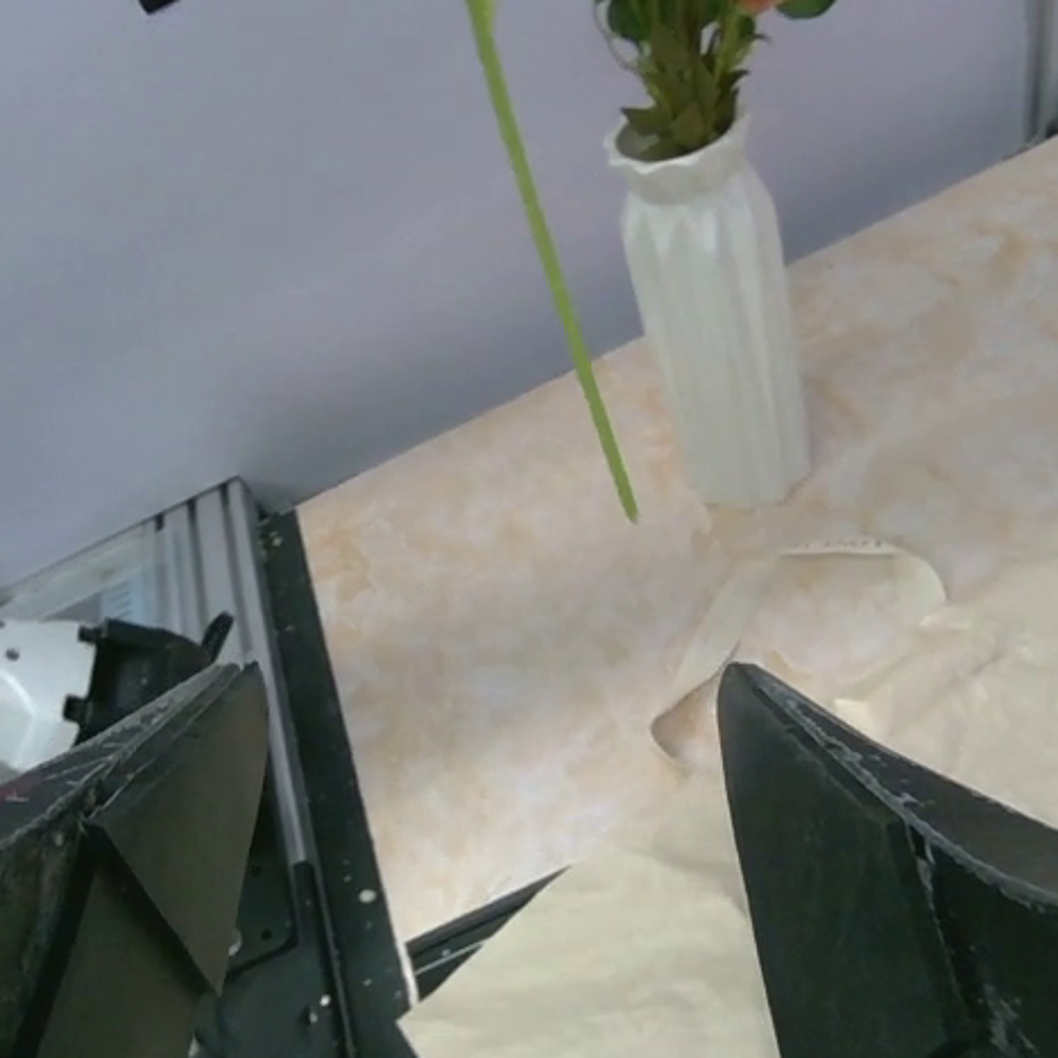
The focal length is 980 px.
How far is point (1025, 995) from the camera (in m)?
0.06
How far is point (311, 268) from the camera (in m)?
0.71
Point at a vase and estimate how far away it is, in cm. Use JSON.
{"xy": [698, 209], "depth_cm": 46.6}
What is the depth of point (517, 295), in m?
0.77
